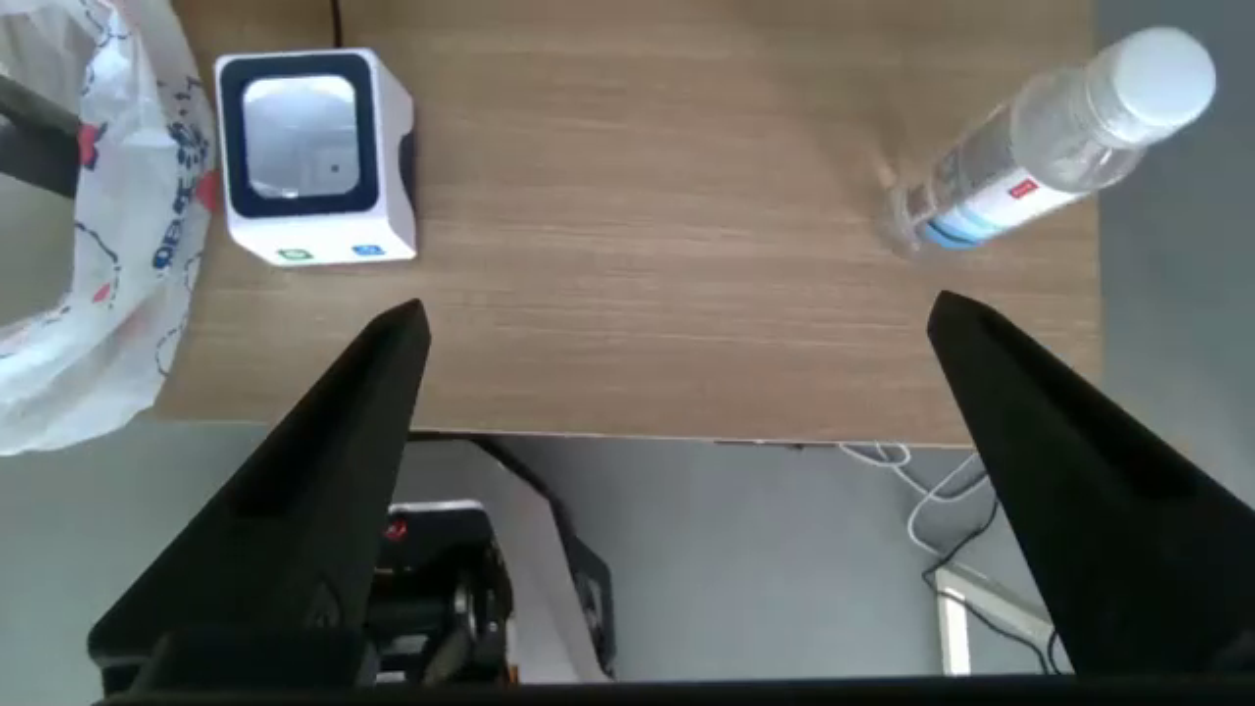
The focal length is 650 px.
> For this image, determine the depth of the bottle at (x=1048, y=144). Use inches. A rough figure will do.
10 inches
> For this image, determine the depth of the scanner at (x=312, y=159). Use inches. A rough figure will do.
14 inches
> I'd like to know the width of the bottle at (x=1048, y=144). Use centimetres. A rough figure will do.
5 centimetres
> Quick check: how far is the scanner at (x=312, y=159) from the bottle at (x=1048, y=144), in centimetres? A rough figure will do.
36 centimetres
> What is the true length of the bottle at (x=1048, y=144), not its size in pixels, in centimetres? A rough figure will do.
17 centimetres
